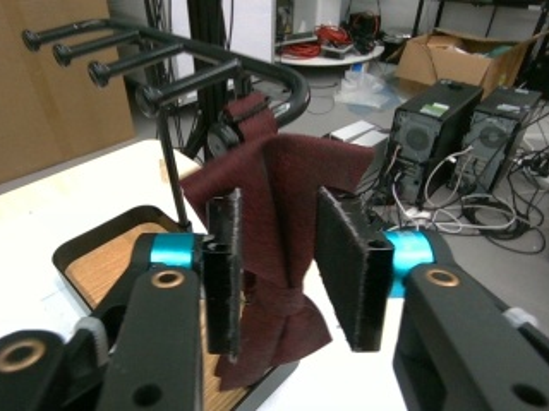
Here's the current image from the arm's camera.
Checking: how far is the black metal rack at (191, 84) from my camera right now, in millimetres? Answer 'n/a' if you can't see it.
Approx. 154 mm.
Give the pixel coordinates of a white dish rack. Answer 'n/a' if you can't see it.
n/a
What's the as-the-crow-flies distance from the surface at (309, 209) to the surface at (108, 139), in millimetres?
Approx. 1951 mm.
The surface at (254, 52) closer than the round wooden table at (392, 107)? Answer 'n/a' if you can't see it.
n/a
Which of the two, the surface at (369, 79) or the surface at (343, 386), is further from the camera?
The surface at (369, 79).
